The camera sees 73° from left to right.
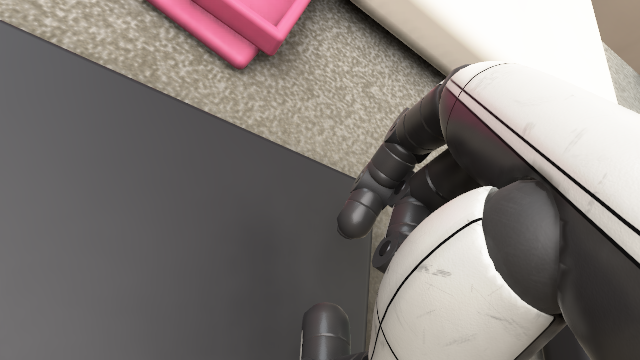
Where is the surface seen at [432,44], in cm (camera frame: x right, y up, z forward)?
(10.9, 13.1, 41.9)

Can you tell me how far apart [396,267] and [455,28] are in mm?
347

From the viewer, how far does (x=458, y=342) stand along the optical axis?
0.103m

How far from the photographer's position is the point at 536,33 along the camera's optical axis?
0.484 meters

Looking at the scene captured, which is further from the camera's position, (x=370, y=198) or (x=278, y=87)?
(x=278, y=87)

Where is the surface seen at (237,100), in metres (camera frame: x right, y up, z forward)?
(-0.059, 0.057, 0.308)

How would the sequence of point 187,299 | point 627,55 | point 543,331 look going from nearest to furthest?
point 543,331, point 187,299, point 627,55

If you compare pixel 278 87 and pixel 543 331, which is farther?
pixel 278 87

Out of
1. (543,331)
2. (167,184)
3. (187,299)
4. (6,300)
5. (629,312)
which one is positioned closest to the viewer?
(629,312)

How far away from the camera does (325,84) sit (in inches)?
14.34

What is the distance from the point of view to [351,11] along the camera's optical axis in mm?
435

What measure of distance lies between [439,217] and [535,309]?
29 millimetres

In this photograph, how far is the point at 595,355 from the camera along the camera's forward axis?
0.264 ft

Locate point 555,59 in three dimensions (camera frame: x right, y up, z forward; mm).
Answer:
(261, 134, 481)

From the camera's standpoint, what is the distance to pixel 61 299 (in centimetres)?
19.1

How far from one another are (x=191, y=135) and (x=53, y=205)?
8.4 centimetres

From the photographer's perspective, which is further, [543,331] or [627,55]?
[627,55]

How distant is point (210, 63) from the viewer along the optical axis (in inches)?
12.23

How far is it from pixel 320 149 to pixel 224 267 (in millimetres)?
128

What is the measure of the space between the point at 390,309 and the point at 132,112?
0.649 feet

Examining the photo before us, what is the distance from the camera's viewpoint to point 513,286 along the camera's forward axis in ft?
0.314

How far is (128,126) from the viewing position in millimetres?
244

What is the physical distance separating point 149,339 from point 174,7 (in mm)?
220
